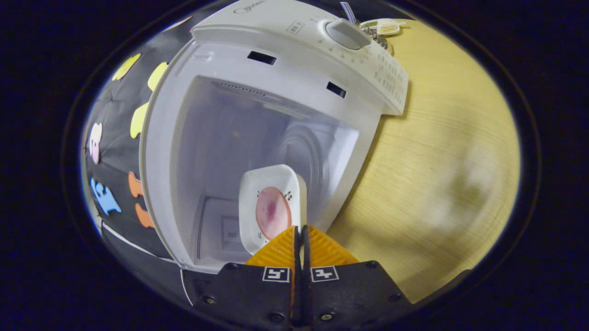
Q: how far is it the point at x=269, y=197 to the point at x=406, y=142
(Unit: m) A rough figure will do.
A: 0.19 m
Q: What depth does the camera see the point at x=317, y=235 at? (Unit: m) A rough figure will do.
A: 0.12 m
Q: The point at x=373, y=81 — depth? (Unit: m) A rough figure will do.
A: 0.09 m
Q: What's the camera depth reading for the point at x=269, y=197? (Unit: m) A rough figure will do.
A: 0.19 m
